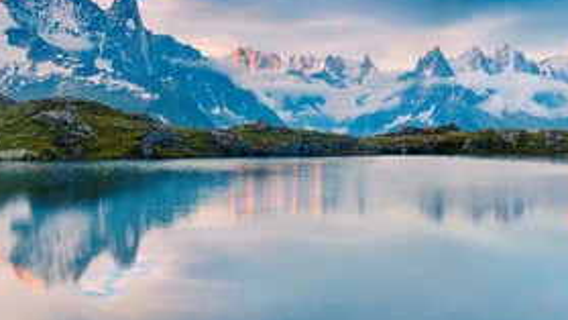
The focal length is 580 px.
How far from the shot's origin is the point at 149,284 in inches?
2108

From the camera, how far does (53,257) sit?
65606mm

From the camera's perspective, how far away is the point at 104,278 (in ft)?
185

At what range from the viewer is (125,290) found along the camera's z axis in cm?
5185

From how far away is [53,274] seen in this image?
5851 cm

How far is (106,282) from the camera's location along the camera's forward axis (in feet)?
180

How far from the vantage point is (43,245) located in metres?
72.2

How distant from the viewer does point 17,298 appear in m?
50.1

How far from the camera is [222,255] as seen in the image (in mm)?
64813
